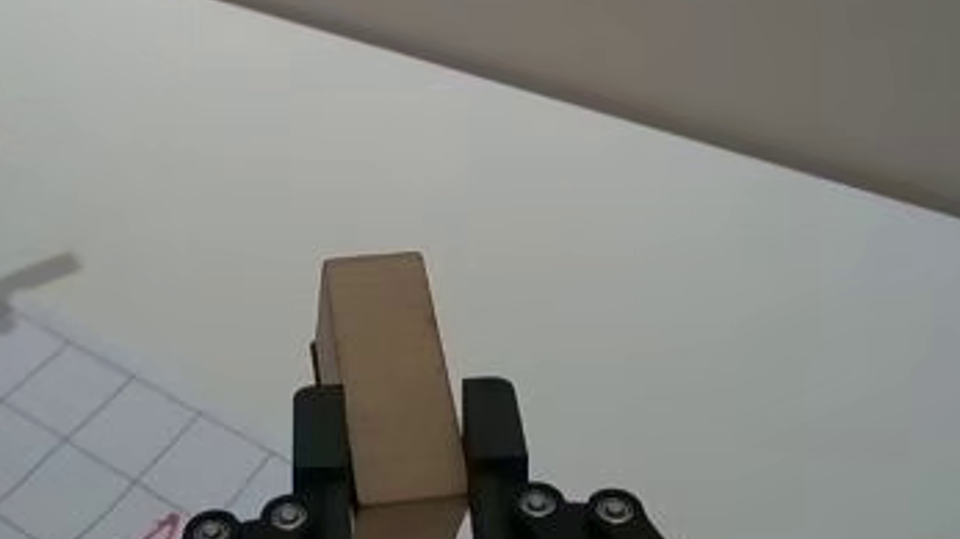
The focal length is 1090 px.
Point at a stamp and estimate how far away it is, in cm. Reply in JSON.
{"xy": [388, 413], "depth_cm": 16.6}
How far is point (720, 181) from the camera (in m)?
0.402
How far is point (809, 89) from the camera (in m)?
0.445
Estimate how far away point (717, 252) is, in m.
0.373
